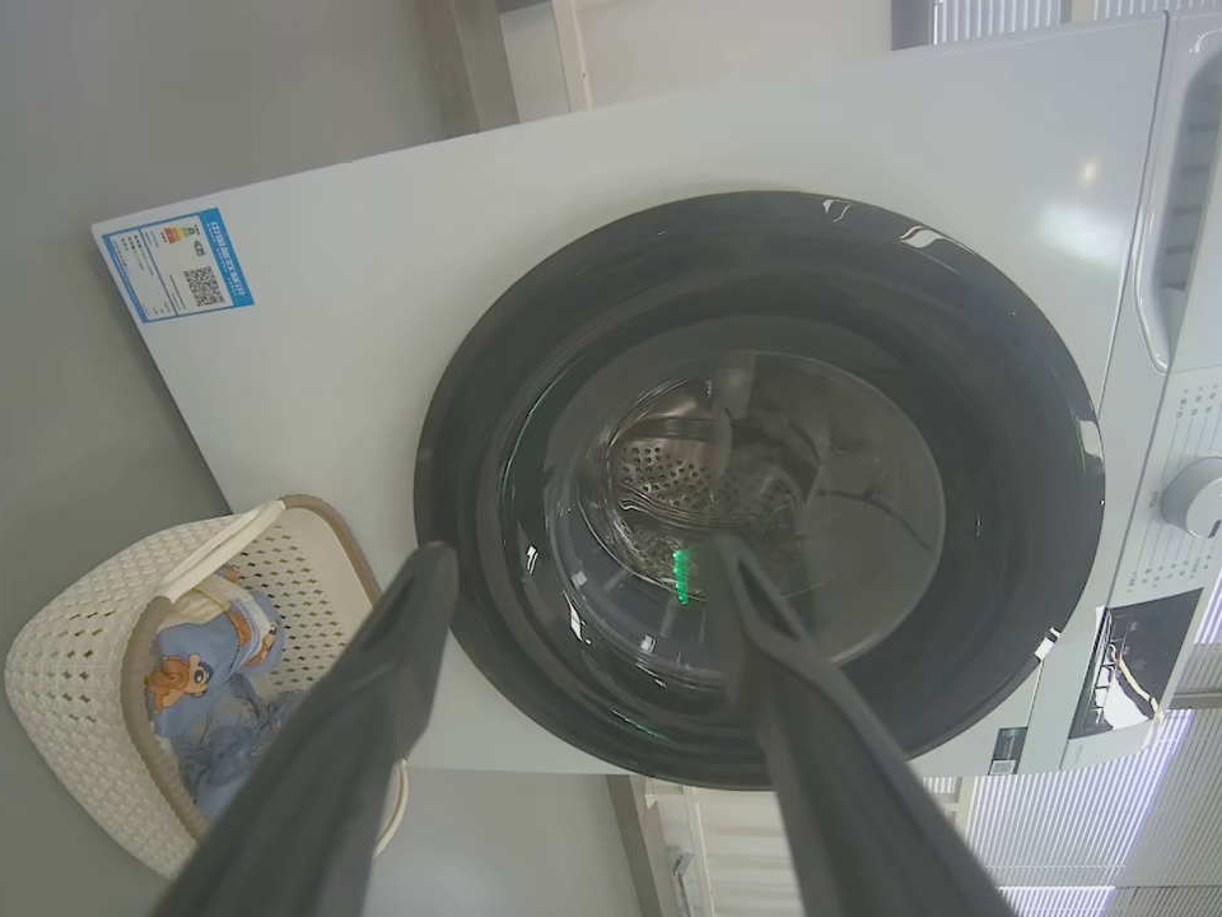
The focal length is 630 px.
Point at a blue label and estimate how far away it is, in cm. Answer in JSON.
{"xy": [177, 264], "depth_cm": 43.7}
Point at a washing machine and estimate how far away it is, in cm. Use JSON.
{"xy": [800, 140], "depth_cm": 34.8}
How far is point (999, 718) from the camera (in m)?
0.546
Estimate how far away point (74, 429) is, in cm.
44.3
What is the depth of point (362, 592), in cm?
55.6
